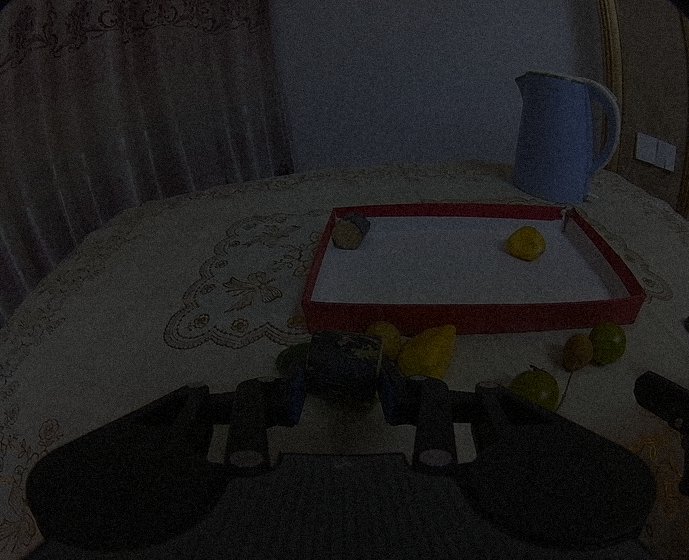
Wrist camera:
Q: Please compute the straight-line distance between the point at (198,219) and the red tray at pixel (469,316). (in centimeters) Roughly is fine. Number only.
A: 46
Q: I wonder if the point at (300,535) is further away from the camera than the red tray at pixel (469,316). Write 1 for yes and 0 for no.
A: 0
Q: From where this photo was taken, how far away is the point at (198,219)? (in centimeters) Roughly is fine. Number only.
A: 51
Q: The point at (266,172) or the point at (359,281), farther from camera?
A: point at (266,172)
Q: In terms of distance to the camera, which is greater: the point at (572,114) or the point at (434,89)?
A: point at (434,89)
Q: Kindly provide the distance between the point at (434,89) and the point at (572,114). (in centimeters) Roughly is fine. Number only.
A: 74
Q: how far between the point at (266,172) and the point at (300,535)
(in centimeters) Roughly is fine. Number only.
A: 139
